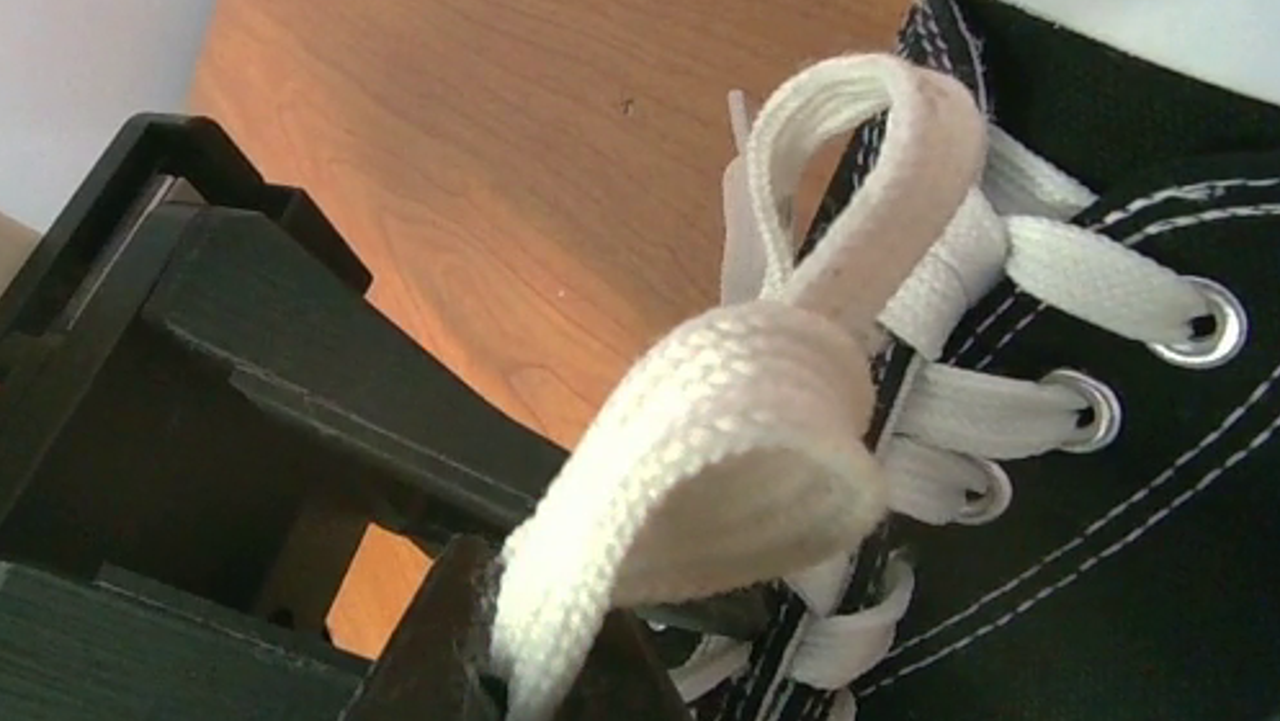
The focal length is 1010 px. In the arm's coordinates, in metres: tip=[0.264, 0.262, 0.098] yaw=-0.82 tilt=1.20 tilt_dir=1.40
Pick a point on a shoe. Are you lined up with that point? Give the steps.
Shoe: at (1057, 302)
Where the gripper would land if lowered vertically: (849, 595)
Offset right in the image ~ 0.029 m
Offset up in the image ~ 0.029 m
Image right, in the arm's axes = (cos(yaw), sin(yaw)) = (cos(-0.82), sin(-0.82)) = (0.682, -0.731)
Image up, in the arm's axes = (-sin(yaw), cos(yaw)) = (0.731, 0.682)
Move = offset right * image right + offset up * image up = 0.029 * (0.682, -0.731) + 0.029 * (0.731, 0.682) = (0.041, -0.001) m
New position = tip + move = (0.264, 0.262) + (0.041, -0.001) = (0.305, 0.261) m
Distance to move = sqrt(0.041**2 + (-0.001)**2) = 0.041 m
Lined up (within 0.02 m)? 0.041 >= 0.02, so no
